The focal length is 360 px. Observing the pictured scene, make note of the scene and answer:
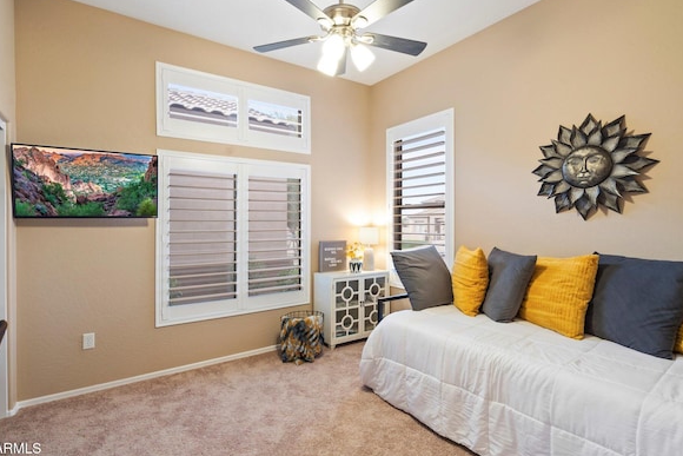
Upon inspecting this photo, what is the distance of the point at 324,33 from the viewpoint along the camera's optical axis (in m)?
3.23

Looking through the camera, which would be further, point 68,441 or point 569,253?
point 569,253

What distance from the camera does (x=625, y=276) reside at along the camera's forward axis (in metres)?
2.21

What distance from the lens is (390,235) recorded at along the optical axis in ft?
14.2

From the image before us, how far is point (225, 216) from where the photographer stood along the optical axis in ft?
11.3

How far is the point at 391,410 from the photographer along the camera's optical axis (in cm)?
262

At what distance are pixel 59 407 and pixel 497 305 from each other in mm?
3301

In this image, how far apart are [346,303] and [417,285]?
1178 mm

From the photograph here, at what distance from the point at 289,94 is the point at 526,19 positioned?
2327 millimetres

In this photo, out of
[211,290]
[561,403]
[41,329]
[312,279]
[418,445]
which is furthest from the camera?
[312,279]

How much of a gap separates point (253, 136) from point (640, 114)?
3149mm

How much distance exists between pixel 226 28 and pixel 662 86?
333cm

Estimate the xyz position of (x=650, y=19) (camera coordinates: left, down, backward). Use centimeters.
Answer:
(-199, -135, -232)

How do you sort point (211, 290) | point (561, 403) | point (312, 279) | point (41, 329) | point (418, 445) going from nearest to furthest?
point (561, 403) < point (418, 445) < point (41, 329) < point (211, 290) < point (312, 279)

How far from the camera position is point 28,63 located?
2.61m

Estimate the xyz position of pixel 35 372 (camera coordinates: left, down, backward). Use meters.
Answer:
(2.32, 1.10, -2.69)

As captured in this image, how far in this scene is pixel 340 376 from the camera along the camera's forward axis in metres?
3.16

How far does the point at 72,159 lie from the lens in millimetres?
2694

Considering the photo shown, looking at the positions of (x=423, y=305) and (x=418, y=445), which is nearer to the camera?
(x=418, y=445)

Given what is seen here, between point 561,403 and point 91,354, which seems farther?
point 91,354

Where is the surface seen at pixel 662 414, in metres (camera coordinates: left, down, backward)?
(-1.31, 0.76, -1.51)

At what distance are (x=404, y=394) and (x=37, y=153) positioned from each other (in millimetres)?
3179

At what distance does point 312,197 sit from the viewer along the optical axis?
13.4 ft
